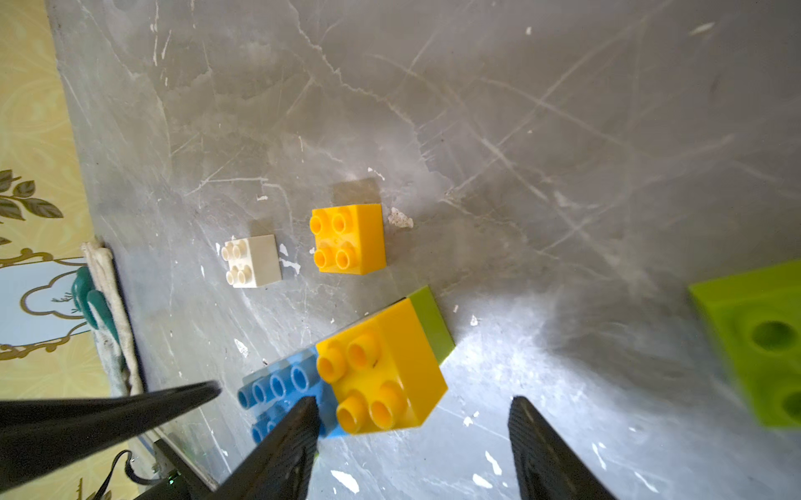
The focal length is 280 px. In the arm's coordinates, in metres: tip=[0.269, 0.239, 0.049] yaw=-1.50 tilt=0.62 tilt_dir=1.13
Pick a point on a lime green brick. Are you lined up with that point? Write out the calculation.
Lime green brick: at (424, 303)
Spot straight below the gripper: (412, 411)
Error right in the picture ~ -0.015 m, ignoring height (the point only appears right of the landing spot because of the viewpoint)
Error up in the picture ~ 0.023 m
Picture right, in the arm's axes = (cos(yaw), sin(yaw)) = (cos(-1.50), sin(-1.50)) = (0.071, -0.997)
Picture up, in the arm's axes = (-sin(yaw), cos(yaw)) = (0.997, 0.071)
Move = error right * picture right + error up * picture up = -0.015 * (0.071, -0.997) + 0.023 * (0.997, 0.071) = (0.022, 0.017) m
New position = tip + move = (0.269, 0.239) + (0.022, 0.017) = (0.291, 0.256) m
Length of the move = sqrt(0.022**2 + 0.017**2) = 0.028 m
Lined up (within 0.02 m)? 0.028 >= 0.02, so no
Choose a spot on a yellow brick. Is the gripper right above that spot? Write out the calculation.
Yellow brick: at (376, 361)
Spot straight below the gripper: (412, 411)
Error right in the picture ~ -0.010 m
Error up in the picture ~ 0.018 m
Picture right, in the arm's axes = (cos(yaw), sin(yaw)) = (cos(-1.50), sin(-1.50)) = (0.071, -0.997)
Picture up, in the arm's axes = (-sin(yaw), cos(yaw)) = (0.997, 0.071)
Move = error right * picture right + error up * picture up = -0.010 * (0.071, -0.997) + 0.018 * (0.997, 0.071) = (0.017, 0.011) m
New position = tip + move = (0.269, 0.239) + (0.017, 0.011) = (0.286, 0.250) m
Length of the move = sqrt(0.017**2 + 0.011**2) = 0.02025 m
Lined up (within 0.02 m)? 0.02025 >= 0.02, so no
